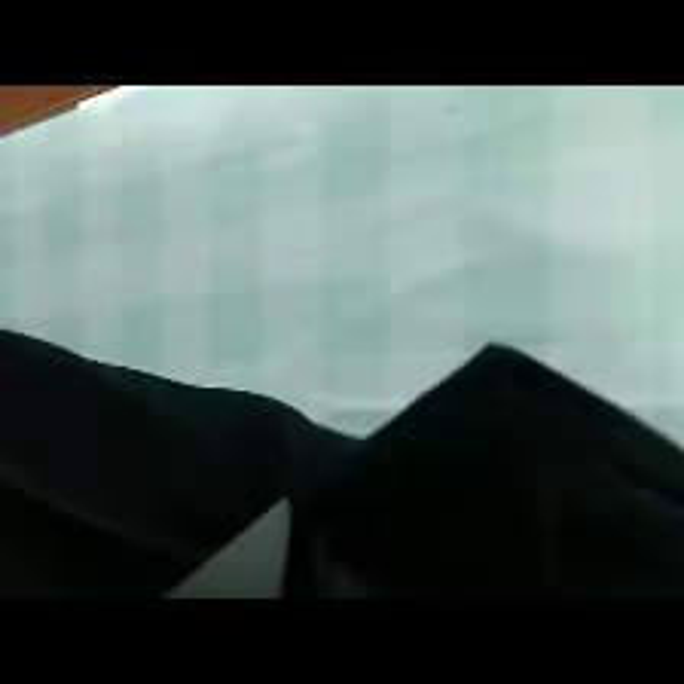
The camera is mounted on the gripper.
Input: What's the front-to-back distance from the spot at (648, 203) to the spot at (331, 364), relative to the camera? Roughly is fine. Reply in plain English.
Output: Just about 9 centimetres.
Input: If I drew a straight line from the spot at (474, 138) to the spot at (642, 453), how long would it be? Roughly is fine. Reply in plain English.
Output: Looks like 16 centimetres.
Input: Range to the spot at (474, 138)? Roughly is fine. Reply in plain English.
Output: Somewhere near 33 centimetres.
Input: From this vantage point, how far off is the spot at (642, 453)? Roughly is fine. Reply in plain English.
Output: Somewhere near 29 centimetres.
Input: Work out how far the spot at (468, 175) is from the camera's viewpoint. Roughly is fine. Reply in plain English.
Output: Close to 33 centimetres.
